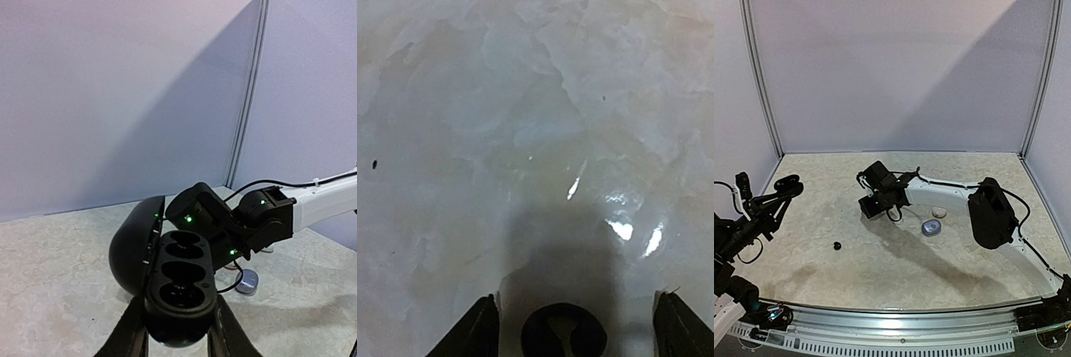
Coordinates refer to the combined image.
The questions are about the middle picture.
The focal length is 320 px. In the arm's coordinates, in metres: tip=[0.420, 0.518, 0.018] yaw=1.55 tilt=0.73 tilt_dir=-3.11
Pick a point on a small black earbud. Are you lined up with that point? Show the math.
Small black earbud: at (538, 343)
Spot straight below the gripper: (577, 310)
Gap right in the image ~ -0.014 m
Gap up in the image ~ -0.013 m
Image right, in the arm's axes = (cos(yaw), sin(yaw)) = (cos(1.55), sin(1.55)) = (0.021, 1.000)
Image up, in the arm's axes = (-sin(yaw), cos(yaw)) = (-1.000, 0.021)
Move = gap right * image right + gap up * image up = -0.014 * (0.021, 1.000) + (-0.013) * (-1.000, 0.021) = (0.013, -0.014) m
Goal = tip + move = (0.420, 0.518) + (0.013, -0.014) = (0.433, 0.504) m
Distance to move = sqrt(0.013**2 + (-0.014)**2) = 0.019 m
Lined up (within 0.02 m)? 0.019 < 0.02, so yes
